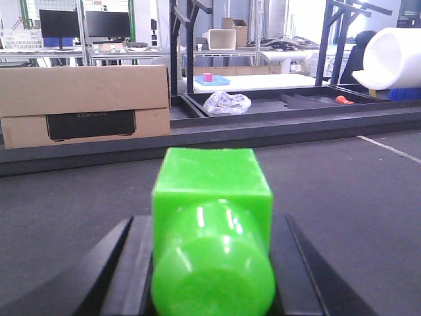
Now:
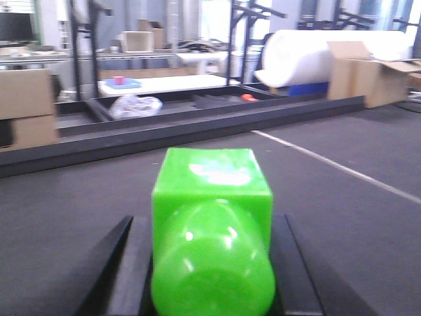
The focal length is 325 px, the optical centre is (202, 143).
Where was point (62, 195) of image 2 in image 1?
hidden
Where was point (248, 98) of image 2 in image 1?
[344, 100]
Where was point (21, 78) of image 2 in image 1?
[144, 72]
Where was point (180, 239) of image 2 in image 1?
moved
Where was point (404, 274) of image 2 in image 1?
out of view
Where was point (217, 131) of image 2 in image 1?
[318, 133]
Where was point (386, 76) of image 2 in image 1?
out of view
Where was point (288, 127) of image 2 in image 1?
[396, 134]
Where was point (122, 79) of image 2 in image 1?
[211, 76]
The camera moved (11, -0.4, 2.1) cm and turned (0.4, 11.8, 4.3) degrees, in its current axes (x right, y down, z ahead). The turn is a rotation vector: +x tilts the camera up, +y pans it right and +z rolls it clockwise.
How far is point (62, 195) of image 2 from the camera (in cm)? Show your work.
Match in image 1: hidden, so can't triangulate
Depth ≈ 81.9 cm
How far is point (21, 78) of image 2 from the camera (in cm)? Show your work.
Match in image 1: (144, 72)
Lens distortion: small
Corrected for the turn = (144, 72) rotated by (-0.4, -11.8, -4.3) degrees = (66, 77)
Disparity in x = 66 - 21 = 45 px
Pixels from centre = 66 - 202 = -136 px
Depth = (focal length × move right - pixels from centre × move ahead) / disparity = (325 × 11 - (-136) × 2.1) / 45 = (3575 - (-285.6)) / 45 = 3860.6 / 45 = 85.8 cm
